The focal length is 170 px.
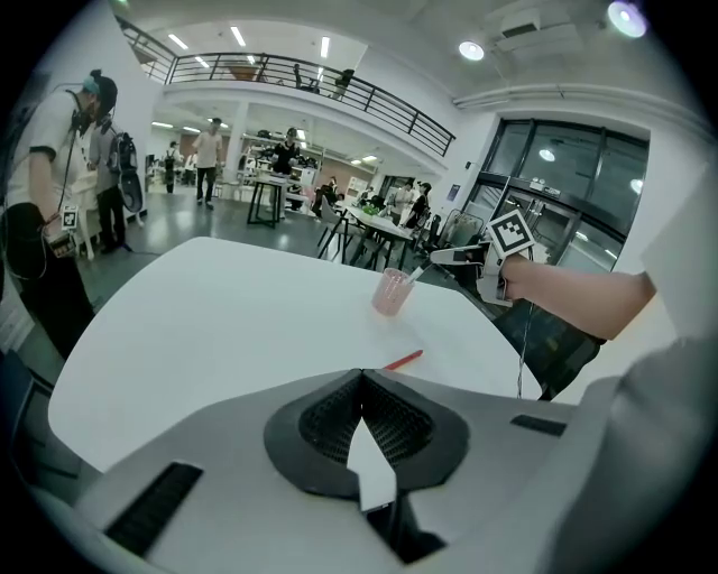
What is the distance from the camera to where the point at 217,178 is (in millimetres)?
2817

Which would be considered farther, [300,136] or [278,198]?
[300,136]

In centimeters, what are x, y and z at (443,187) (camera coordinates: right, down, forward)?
(235.4, -274.5, 407.7)

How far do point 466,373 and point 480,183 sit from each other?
5011mm

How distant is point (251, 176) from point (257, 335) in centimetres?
456.5

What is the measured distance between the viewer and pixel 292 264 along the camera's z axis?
19.69 inches

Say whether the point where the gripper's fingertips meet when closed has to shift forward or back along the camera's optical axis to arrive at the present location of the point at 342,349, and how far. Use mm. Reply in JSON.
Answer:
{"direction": "forward", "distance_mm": 198}

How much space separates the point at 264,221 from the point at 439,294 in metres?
2.987

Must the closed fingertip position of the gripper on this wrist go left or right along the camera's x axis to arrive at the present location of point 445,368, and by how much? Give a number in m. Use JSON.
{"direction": "right", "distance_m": 0.194}

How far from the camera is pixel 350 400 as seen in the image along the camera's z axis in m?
0.082

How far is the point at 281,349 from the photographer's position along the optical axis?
260 mm

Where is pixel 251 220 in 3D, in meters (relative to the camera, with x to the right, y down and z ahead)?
(-1.861, -1.130, 2.536)

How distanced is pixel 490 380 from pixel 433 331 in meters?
0.213

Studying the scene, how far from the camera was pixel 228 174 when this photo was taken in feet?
9.196

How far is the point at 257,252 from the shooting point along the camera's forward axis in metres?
0.481

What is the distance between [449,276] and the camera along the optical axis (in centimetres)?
387.1

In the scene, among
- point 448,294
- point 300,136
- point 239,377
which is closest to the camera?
point 239,377

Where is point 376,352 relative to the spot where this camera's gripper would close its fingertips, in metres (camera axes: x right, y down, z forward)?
(0.026, 0.083, 0.218)

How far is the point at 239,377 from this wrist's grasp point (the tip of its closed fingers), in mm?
212

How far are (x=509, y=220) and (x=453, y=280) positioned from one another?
401.7cm

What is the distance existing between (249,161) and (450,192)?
504.9 centimetres

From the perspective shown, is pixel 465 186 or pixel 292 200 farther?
pixel 292 200

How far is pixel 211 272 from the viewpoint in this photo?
33.2 cm

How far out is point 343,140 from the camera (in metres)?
4.038

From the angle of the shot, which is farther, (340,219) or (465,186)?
(465,186)

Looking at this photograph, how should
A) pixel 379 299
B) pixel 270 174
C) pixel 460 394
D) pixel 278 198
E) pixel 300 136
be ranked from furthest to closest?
pixel 300 136 → pixel 278 198 → pixel 270 174 → pixel 379 299 → pixel 460 394

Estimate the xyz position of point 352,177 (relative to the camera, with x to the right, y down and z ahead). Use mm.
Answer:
(-226, -3615, 5105)
